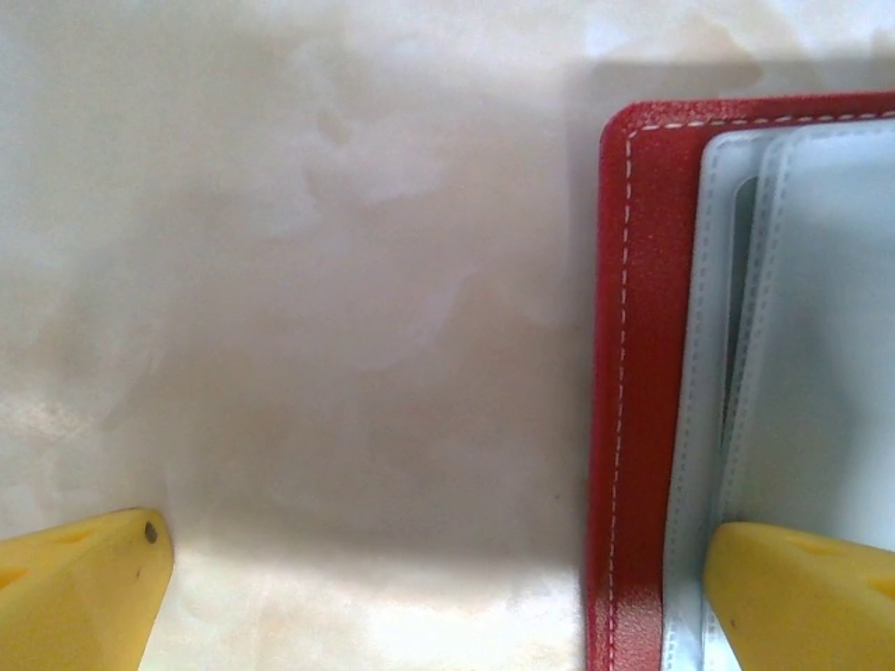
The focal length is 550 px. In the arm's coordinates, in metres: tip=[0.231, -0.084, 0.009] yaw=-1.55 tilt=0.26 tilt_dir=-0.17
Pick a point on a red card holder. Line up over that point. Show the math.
Red card holder: at (653, 140)
Spot straight below the gripper: (442, 534)
Gap right in the picture ≈ 0.027 m
Gap up in the picture ≈ 0.064 m
Picture right, in the arm's axes = (cos(yaw), sin(yaw)) = (cos(-1.55), sin(-1.55)) = (0.021, -1.000)
Picture up, in the arm's axes = (-sin(yaw), cos(yaw)) = (1.000, 0.021)
Move = gap right * picture right + gap up * picture up = 0.027 * (0.021, -1.000) + 0.064 * (1.000, 0.021) = (0.065, -0.026) m
Goal = tip + move = (0.231, -0.084) + (0.065, -0.026) = (0.296, -0.110) m
Distance to move = sqrt(0.065^2 + (-0.026)^2) = 0.070 m
Already lined up (within 0.02 m)? 0.070 >= 0.02, so no
